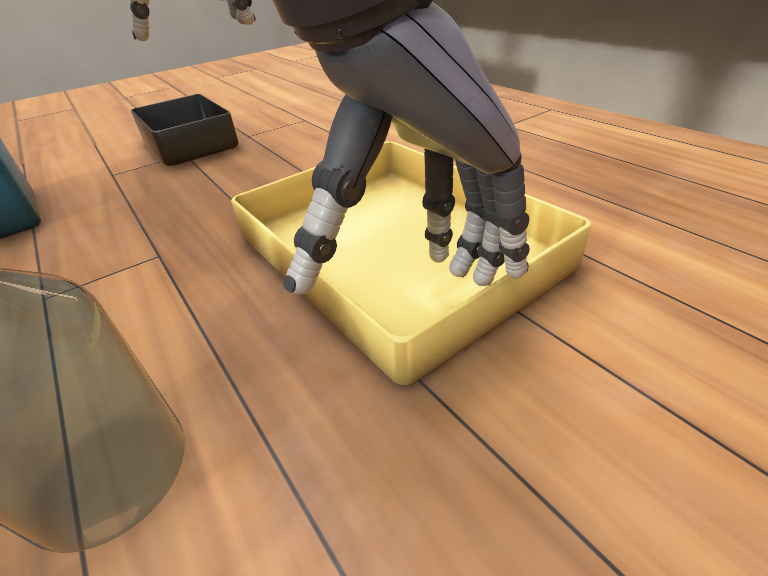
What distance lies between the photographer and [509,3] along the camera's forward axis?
223.1 cm

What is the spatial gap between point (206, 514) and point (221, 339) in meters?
0.133

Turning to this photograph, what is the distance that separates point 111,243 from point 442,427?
39.7cm

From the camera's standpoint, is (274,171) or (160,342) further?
(274,171)

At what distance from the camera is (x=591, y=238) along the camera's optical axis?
1.315 ft

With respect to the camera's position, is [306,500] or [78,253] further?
[78,253]

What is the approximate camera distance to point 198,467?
0.250 metres

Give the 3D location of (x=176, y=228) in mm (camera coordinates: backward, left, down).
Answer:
(-470, 224, -64)

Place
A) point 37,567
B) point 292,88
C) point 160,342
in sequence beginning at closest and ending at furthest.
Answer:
1. point 37,567
2. point 160,342
3. point 292,88

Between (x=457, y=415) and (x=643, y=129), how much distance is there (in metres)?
0.539

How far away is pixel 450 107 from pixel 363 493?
0.194 metres

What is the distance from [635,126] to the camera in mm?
604

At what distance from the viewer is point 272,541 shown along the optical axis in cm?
21.6

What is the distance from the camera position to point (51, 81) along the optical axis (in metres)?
1.989

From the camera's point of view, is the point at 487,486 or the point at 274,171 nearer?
the point at 487,486

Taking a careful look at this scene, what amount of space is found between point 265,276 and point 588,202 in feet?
1.096

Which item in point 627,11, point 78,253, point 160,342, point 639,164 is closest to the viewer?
point 160,342

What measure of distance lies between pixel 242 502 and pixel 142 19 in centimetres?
48.6

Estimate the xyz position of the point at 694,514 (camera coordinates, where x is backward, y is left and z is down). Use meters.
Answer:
(-0.212, -0.152, 0.111)

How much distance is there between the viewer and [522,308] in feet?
1.097

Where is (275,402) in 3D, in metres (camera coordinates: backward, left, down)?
(-0.282, 0.070, 0.074)

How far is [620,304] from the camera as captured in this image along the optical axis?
330mm

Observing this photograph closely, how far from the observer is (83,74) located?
2.044 m
